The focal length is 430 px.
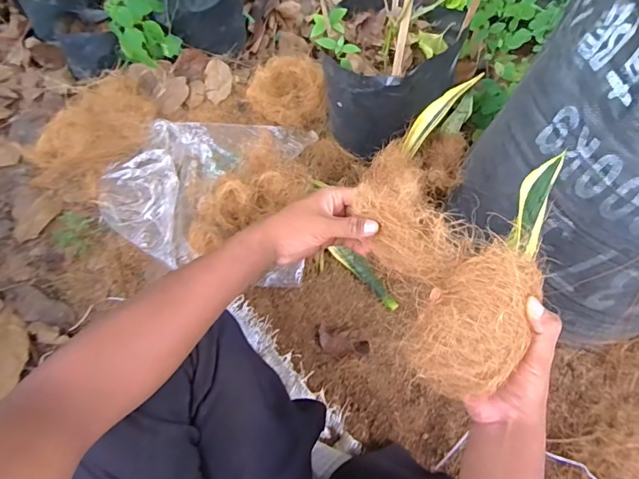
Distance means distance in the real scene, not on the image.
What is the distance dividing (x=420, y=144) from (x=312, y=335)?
1.151 ft

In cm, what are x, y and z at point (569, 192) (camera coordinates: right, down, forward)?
(27.8, -5.3, 48.1)

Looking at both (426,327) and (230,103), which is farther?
(230,103)

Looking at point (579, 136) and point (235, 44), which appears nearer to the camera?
point (579, 136)

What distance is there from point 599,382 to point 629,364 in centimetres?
5.3

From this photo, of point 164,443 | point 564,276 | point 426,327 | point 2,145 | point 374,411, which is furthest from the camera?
point 2,145

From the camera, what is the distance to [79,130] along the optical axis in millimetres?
747

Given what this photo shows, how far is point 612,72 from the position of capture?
42.5 centimetres

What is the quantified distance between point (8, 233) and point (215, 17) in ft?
1.812

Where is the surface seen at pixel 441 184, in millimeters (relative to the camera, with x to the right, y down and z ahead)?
(188, -85, 667)

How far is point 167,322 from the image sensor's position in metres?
0.393

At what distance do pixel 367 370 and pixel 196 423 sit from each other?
0.287 meters

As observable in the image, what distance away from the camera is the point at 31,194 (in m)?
0.792

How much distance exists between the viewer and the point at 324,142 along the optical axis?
80.8 cm

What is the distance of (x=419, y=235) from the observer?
414 millimetres

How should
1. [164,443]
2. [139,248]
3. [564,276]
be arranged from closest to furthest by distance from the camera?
[164,443], [564,276], [139,248]

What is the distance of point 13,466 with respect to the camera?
293 mm

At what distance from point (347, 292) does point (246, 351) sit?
0.247 meters

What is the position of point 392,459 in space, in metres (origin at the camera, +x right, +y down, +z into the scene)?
(0.096, 0.287, 0.564)

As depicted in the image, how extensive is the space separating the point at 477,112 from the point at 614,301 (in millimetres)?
391

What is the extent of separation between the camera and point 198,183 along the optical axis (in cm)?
78.4

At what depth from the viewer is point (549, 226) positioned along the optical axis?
51.9 centimetres
